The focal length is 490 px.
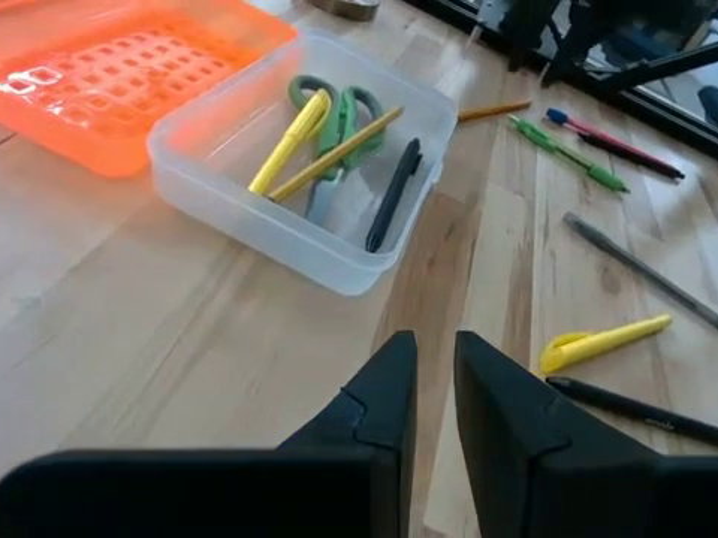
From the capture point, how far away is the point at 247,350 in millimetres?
218

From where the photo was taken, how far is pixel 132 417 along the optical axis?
0.184 meters

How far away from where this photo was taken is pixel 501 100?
1.716 ft

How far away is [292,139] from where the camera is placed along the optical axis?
0.999 feet

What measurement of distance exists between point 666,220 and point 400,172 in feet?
0.987

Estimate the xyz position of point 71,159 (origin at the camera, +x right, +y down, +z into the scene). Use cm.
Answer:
(-14.9, -5.7, 26.3)

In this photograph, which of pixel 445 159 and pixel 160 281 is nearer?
pixel 160 281

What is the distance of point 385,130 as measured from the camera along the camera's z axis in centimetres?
36.4

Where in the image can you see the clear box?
(307, 166)

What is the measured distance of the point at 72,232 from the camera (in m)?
0.232

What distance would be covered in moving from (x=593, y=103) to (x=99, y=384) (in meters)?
0.663

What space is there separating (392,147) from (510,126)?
0.593 feet

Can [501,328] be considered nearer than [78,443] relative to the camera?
No

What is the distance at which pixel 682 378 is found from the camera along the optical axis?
0.974 feet

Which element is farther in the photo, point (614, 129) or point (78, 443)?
point (614, 129)

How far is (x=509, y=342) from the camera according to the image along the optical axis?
27.1 centimetres

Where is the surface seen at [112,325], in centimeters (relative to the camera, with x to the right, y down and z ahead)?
(-10.1, 2.3, 20.7)

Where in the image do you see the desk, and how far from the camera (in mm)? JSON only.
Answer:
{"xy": [96, 344], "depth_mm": 199}

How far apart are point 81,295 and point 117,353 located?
0.109ft
